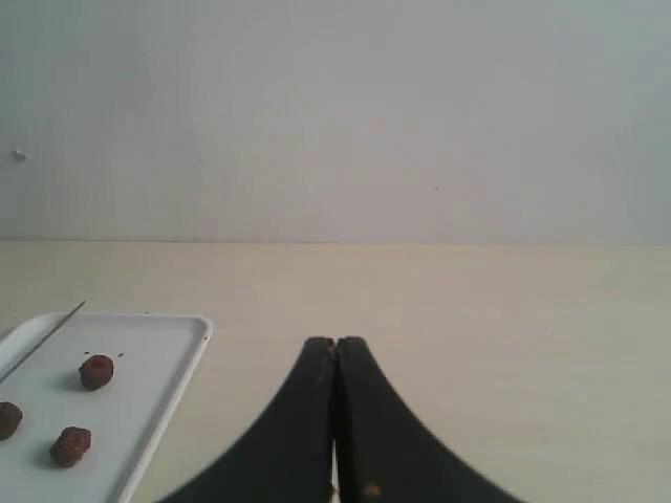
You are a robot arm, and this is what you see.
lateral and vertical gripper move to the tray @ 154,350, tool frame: 16.2 cm left; 20.0 cm down
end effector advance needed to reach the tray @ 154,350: 31.4 cm
